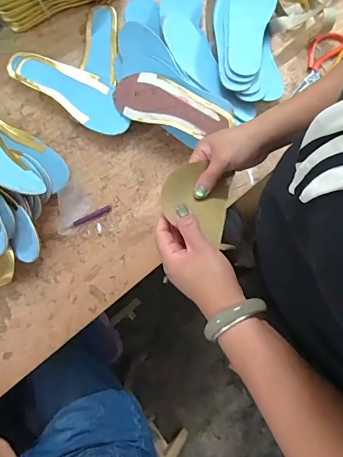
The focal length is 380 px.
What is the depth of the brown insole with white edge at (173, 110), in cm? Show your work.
Edge pixels: (115, 87), (234, 124)
Real size ≈ 21.9 cm
Size in the image = sqrt((234 - 115)^2 + (124 - 87)^2) = 125 px
Depth = focal length * real size / size in the image = 380 * 21.9 / 125 = 66.6 cm
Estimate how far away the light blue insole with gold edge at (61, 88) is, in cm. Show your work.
Edge pixels: (18, 53), (129, 128)
Real size ≈ 26.0 cm
Size in the image = sqrt((129 - 18)^2 + (128 - 53)^2) = 134 px
Depth = focal length * real size / size in the image = 380 * 26.0 / 134 = 73.7 cm
